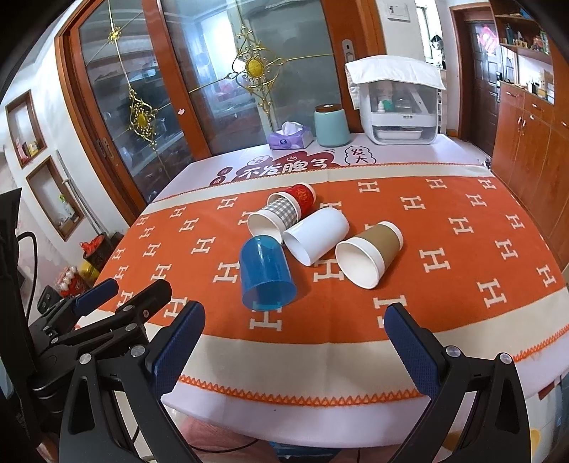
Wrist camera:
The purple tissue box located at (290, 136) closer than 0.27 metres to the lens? No
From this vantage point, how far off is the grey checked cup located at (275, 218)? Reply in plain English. The camera sees the grey checked cup located at (275, 218) at a depth of 34.0 centimetres.
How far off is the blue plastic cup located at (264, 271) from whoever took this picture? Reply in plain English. The camera sees the blue plastic cup located at (264, 271) at a depth of 26.9 centimetres.
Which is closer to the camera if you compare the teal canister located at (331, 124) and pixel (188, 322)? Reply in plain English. The nearer to the camera, of the teal canister located at (331, 124) and pixel (188, 322), is pixel (188, 322).
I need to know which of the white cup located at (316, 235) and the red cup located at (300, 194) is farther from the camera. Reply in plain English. When the white cup located at (316, 235) and the red cup located at (300, 194) are compared by camera distance, the farther is the red cup.
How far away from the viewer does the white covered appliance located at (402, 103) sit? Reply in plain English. In this image, the depth of the white covered appliance located at (402, 103) is roughly 50.3 centimetres.
